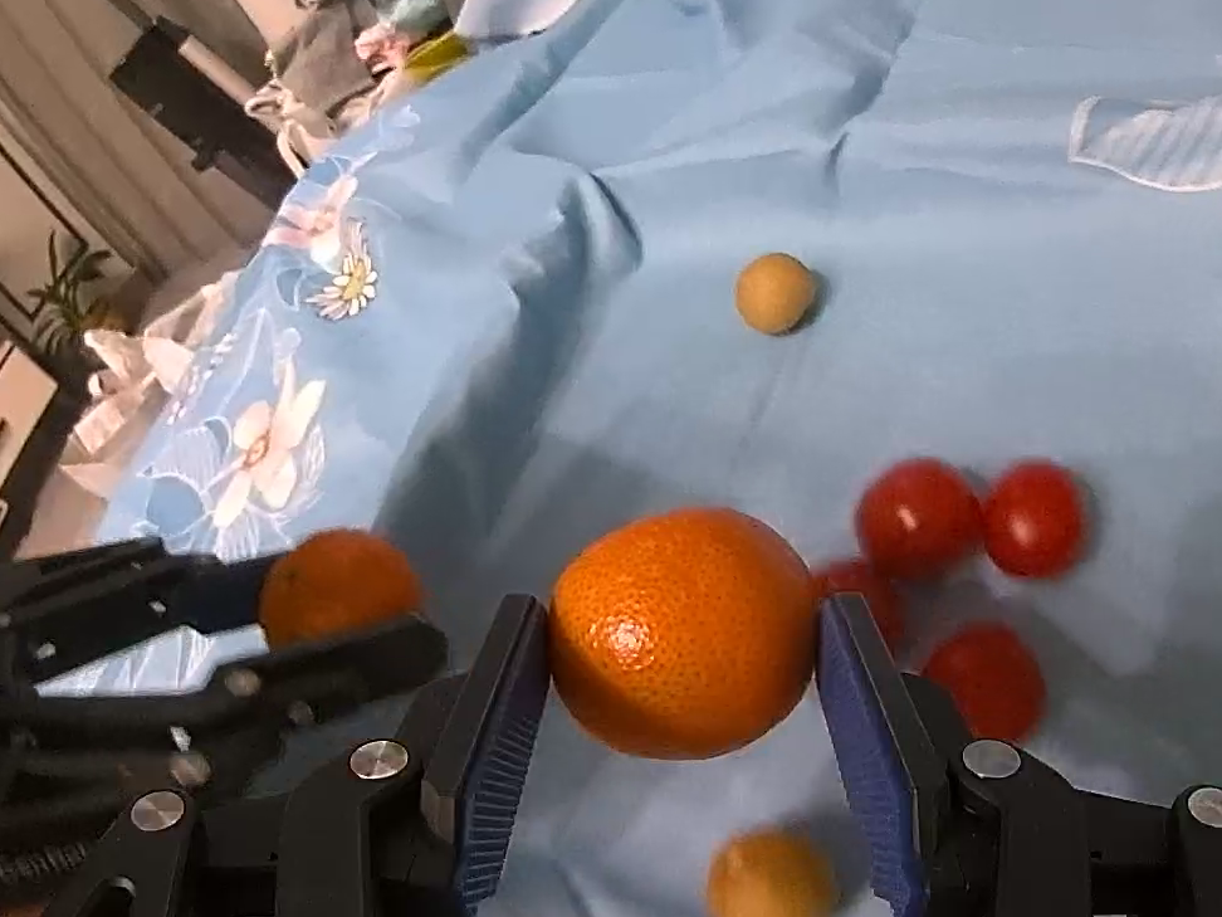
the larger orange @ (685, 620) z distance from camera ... 4 in
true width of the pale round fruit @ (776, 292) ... 1 in
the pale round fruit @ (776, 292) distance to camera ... 10 in
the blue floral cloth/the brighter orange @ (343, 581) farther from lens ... the blue floral cloth
